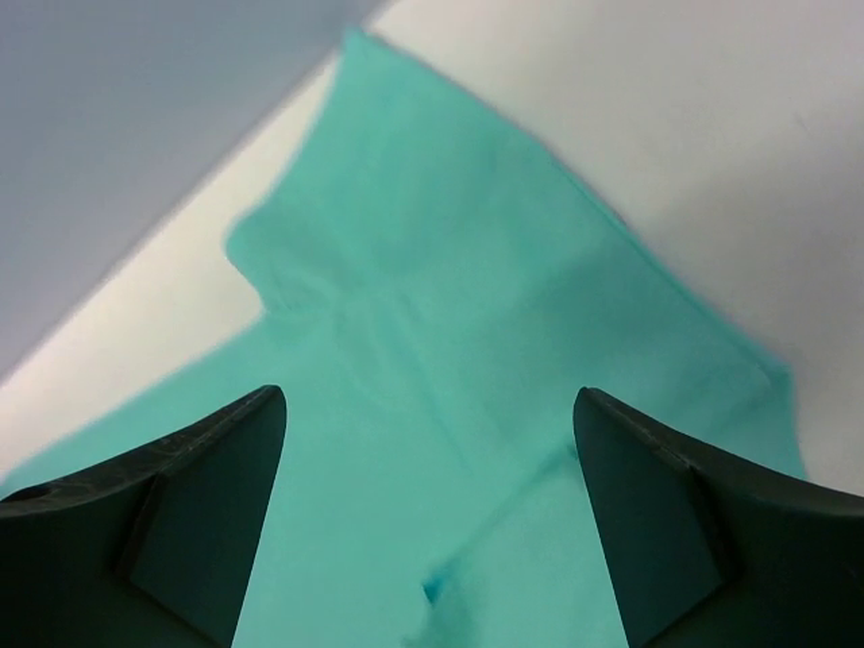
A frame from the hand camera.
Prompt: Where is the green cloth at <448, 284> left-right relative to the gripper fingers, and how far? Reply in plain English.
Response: The lateral offset of the green cloth at <448, 284> from the gripper fingertips is 1.3 cm to the right.

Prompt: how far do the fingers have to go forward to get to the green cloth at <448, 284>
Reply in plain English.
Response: Along the tool axis, the green cloth at <448, 284> sits beyond the tool tip by 11.5 cm.

